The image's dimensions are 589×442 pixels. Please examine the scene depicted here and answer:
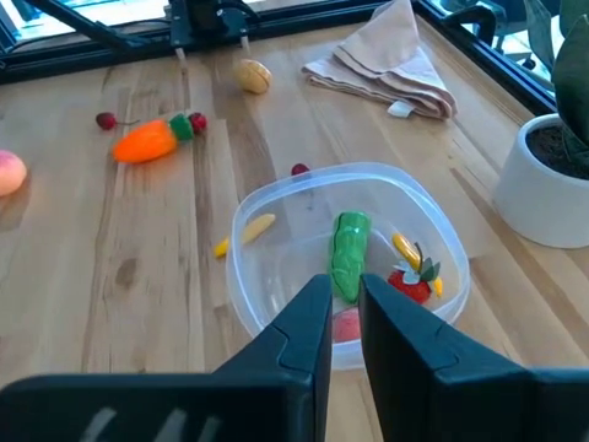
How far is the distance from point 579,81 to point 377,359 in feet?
0.781

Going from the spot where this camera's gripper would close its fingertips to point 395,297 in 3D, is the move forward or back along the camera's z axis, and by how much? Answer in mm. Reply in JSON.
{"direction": "back", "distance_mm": 21}

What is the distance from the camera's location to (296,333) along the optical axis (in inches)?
2.79

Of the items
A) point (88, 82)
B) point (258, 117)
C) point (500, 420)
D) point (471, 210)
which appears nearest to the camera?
point (500, 420)

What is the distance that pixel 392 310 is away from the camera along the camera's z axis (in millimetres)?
81

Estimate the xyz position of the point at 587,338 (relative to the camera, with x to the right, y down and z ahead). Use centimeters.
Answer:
(21.5, 8.6, 28.1)

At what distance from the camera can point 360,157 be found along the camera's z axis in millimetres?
445

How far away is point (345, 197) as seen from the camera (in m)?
0.374

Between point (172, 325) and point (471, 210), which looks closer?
point (172, 325)

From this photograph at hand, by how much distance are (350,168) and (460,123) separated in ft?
0.557

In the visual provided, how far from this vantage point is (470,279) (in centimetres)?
31.9

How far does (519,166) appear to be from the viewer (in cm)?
32.4

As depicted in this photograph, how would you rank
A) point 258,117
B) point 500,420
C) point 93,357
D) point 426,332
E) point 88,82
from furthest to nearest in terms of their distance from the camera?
1. point 88,82
2. point 258,117
3. point 93,357
4. point 426,332
5. point 500,420

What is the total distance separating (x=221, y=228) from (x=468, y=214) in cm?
23.1

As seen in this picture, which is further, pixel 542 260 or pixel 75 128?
pixel 75 128

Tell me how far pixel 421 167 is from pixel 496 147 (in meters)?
0.094

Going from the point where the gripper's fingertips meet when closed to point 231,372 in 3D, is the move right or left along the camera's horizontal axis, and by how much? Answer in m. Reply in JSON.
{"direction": "left", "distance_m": 0.024}

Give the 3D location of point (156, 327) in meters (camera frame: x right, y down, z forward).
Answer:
(-0.108, 0.083, 0.316)

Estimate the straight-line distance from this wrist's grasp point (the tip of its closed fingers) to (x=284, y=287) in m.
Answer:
0.225

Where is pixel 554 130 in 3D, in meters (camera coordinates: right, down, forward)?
(0.230, -0.080, 0.342)

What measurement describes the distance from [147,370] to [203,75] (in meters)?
0.460

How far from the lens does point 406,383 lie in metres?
0.067

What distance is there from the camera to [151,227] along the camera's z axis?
38.5cm

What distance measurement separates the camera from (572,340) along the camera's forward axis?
281 mm

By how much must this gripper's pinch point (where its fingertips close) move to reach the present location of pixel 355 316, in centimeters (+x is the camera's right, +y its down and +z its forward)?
(2.9, 5.0, 18.0)

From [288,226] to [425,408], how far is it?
12.28 inches

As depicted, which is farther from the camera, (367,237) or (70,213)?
(70,213)
